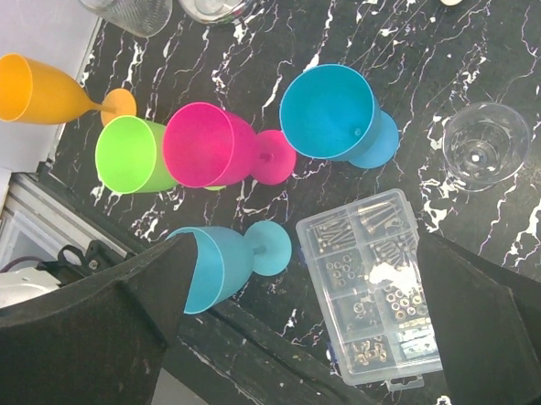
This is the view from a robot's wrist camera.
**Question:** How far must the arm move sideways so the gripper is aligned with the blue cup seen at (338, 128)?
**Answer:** Right 35 millimetres.

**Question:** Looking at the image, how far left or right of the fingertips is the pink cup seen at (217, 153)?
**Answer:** Left 104 millimetres.

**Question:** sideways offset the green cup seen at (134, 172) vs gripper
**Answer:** Left 196 millimetres.

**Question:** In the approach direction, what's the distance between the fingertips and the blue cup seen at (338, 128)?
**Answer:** 254 millimetres.

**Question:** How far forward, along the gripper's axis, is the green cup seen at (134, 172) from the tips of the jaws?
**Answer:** 225 millimetres.

